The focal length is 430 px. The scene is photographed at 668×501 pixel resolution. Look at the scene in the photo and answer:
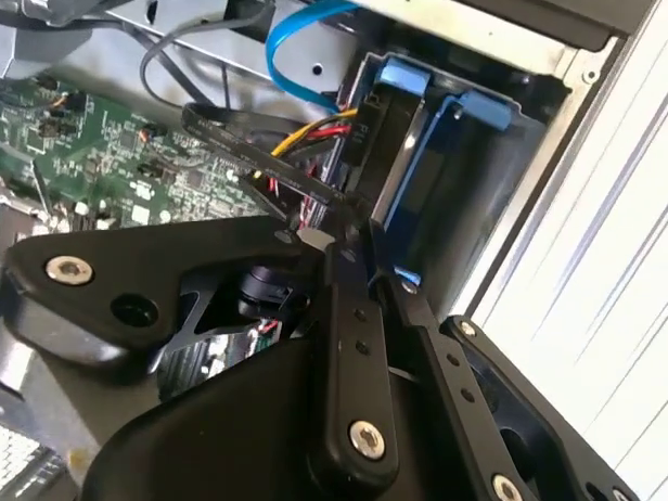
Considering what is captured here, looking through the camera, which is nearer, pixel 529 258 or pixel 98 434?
pixel 98 434

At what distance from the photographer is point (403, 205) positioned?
313 millimetres

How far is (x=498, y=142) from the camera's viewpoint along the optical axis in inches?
8.53

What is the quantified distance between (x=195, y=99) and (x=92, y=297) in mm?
270

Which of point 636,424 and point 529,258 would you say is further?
point 636,424

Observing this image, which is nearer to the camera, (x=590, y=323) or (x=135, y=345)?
(x=135, y=345)

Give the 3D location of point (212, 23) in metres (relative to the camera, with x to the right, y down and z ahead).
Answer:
(-0.059, -0.111, 0.207)

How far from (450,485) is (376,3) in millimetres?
134

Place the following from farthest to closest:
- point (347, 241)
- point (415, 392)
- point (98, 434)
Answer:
1. point (347, 241)
2. point (415, 392)
3. point (98, 434)

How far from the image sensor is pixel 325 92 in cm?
21.4

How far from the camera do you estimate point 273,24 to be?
8.09 inches

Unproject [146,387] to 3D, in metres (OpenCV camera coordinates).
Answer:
(-0.030, 0.022, 0.069)

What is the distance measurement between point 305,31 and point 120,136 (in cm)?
19.1

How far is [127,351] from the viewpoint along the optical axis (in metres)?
0.065

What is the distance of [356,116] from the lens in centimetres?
15.8

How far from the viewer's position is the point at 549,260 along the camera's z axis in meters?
0.322

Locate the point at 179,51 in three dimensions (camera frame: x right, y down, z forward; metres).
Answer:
(-0.111, -0.143, 0.306)

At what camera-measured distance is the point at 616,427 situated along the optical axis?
1.160 ft

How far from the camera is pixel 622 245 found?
0.310 meters

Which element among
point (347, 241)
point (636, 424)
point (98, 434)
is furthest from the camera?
point (636, 424)

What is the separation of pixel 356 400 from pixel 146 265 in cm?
4.5

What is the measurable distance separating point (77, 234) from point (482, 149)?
0.224 metres

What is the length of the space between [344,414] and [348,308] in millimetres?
29
